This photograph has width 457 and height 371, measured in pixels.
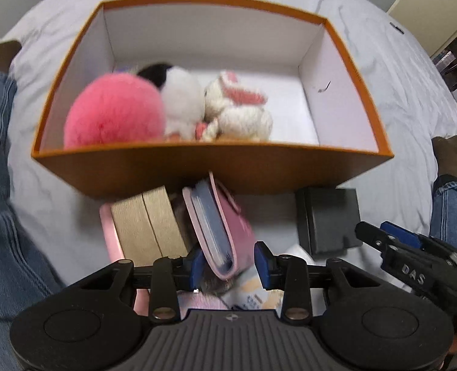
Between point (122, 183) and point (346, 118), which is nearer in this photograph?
point (122, 183)

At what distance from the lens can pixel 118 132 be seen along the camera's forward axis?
0.126m

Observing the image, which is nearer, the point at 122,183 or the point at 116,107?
the point at 116,107

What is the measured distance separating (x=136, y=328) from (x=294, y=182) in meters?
0.197

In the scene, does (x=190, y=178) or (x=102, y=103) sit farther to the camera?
(x=190, y=178)

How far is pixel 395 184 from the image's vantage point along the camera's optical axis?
0.306 m

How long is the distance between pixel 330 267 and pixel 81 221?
0.237m

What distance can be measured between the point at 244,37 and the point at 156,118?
8.38 inches

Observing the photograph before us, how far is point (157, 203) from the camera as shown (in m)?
0.152

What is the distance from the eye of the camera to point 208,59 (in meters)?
0.297

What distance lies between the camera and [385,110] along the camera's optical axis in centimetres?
35.8

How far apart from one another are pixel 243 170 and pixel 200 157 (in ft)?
0.141

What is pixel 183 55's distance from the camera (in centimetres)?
28.9

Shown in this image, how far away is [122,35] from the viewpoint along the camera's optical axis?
0.231 meters

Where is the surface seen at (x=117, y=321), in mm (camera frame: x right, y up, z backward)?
(-33, -39, -51)

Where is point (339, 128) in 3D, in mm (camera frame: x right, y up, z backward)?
(129, 68, -239)

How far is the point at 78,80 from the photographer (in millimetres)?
171
